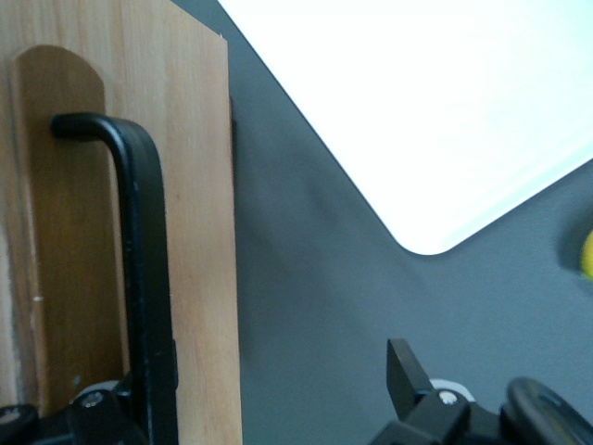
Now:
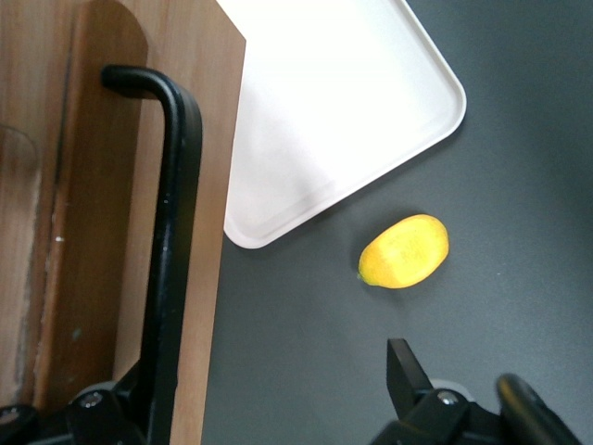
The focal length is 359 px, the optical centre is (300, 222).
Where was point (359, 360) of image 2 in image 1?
[577, 370]
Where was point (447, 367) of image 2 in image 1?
out of view
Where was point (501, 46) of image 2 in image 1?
out of view
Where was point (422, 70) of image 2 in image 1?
out of view
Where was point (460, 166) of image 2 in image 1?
out of view
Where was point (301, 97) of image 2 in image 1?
[471, 70]
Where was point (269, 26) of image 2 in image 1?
out of view
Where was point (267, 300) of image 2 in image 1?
[448, 309]
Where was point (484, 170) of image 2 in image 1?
out of view
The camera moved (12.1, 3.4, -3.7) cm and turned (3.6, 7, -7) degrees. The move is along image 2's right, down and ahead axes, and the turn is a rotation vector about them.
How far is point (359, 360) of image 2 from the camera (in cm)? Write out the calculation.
Same point in image 1: (577, 370)
Lens distortion: small
Without the rotation = (577, 370) rotated by (-3.6, -7, 7) degrees = (500, 413)
Parallax in x = 500 − 359 = 141 px
Pixels from centre = 500 − 300 = 200 px
Depth = (focal length × move right − pixels from centre × move ahead) / parallax = (359 × 12.1 − 200 × (-3.7)) / 141 = (4343.9 − (-740)) / 141 = 5083.9 / 141 = 36.1 cm
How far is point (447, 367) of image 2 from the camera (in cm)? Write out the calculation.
Same point in image 1: out of view, so can't triangulate
Depth by eye ≈ 33.5 cm
